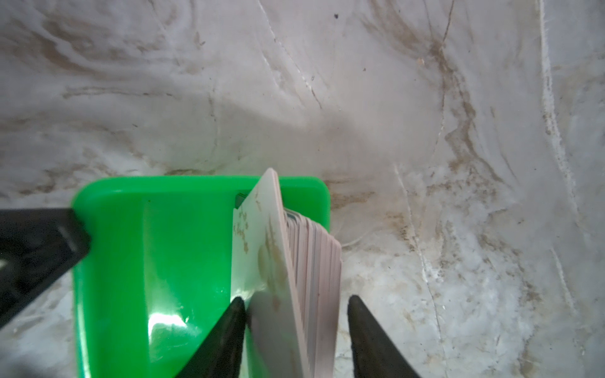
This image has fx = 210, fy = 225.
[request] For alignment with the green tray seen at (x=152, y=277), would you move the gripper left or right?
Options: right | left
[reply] left
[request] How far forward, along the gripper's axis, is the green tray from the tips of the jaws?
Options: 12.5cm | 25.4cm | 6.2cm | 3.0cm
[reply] 3.0cm
